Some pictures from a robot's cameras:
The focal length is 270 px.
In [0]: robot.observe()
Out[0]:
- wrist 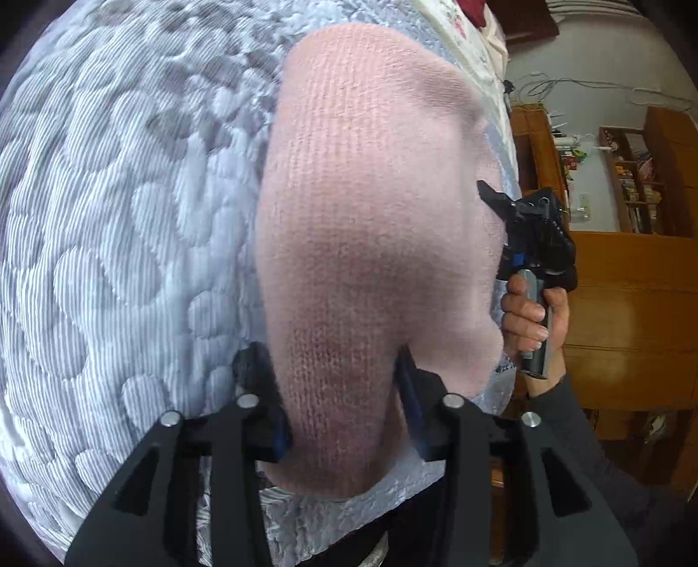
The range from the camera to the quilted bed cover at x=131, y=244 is 2.4 in.
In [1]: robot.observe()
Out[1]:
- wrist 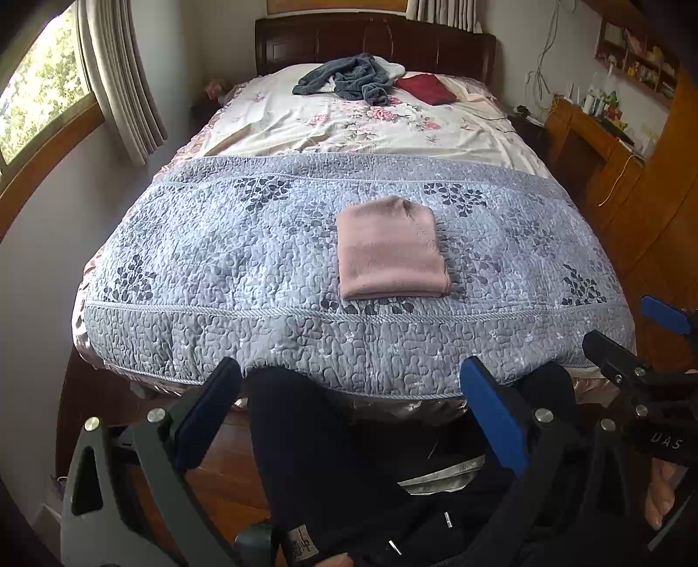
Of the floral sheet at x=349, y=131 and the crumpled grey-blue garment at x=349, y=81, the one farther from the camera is the crumpled grey-blue garment.
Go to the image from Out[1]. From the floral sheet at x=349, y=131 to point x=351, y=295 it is 32.1 in.
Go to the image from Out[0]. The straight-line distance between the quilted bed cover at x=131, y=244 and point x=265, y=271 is 1.8 in.
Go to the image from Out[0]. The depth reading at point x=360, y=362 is 3.5 in.
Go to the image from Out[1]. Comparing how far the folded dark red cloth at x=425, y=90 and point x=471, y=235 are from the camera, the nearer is point x=471, y=235.
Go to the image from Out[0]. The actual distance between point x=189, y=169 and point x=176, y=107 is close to 1.1 in.
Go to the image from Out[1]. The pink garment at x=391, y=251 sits 21.8 in from the camera.
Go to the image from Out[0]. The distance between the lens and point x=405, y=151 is 3.8 in.
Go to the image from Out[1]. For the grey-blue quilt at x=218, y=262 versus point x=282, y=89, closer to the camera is the grey-blue quilt at x=218, y=262.
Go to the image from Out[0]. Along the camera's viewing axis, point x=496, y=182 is 8.2 in out.
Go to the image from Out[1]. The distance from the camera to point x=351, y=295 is 20.8 in.
